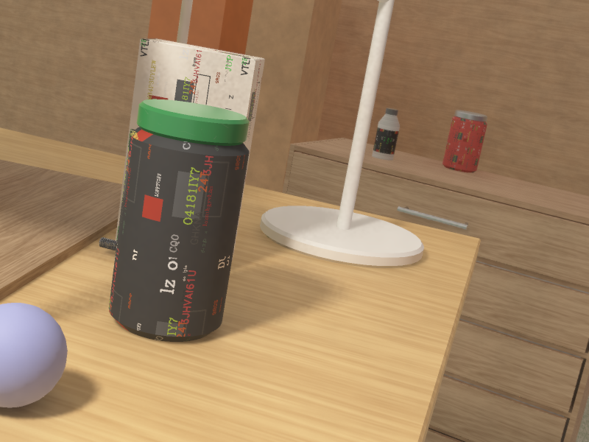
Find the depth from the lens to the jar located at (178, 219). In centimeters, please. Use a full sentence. The jar located at (178, 219) has a depth from the camera of 46.0 cm.
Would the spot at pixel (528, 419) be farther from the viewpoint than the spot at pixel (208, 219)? Yes
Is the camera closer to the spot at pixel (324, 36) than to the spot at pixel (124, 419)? No
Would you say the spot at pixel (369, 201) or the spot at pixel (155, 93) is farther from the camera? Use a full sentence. Measured from the camera, the farther of the spot at pixel (369, 201) and the spot at pixel (155, 93) is the spot at pixel (369, 201).
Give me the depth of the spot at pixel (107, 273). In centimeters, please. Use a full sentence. Relative to the camera, the spot at pixel (107, 273) sits at a depth of 58.2 cm.
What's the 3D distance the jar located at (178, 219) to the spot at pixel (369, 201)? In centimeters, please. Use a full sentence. Measured in 3D, the distance from the jar located at (178, 219) to the spot at pixel (369, 201) is 142.0 cm.
